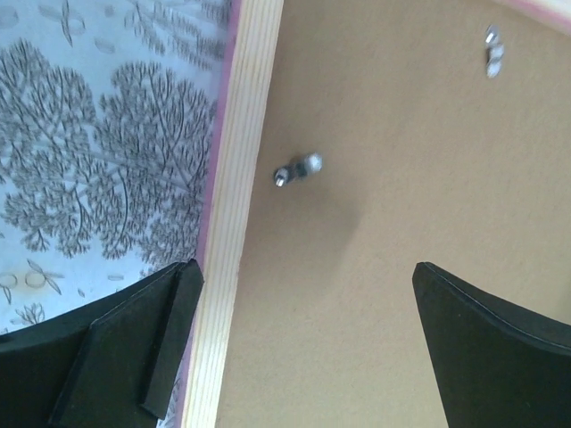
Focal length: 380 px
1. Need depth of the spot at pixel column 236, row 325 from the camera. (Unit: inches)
7.1
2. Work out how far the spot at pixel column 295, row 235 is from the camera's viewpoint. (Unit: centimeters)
18.0
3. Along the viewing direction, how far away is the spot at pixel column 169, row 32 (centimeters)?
14.9
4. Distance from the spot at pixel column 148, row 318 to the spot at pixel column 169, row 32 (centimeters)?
10.6
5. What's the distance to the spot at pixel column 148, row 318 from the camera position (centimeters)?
10.8
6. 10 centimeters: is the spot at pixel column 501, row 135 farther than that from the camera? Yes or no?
yes
